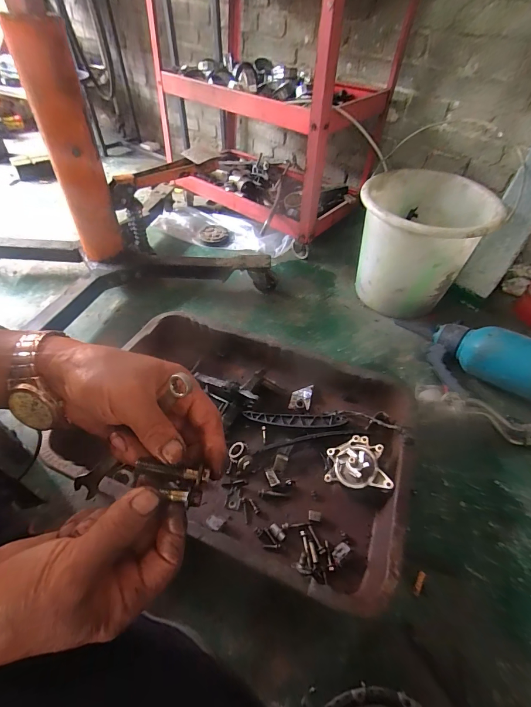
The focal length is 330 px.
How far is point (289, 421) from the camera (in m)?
0.699
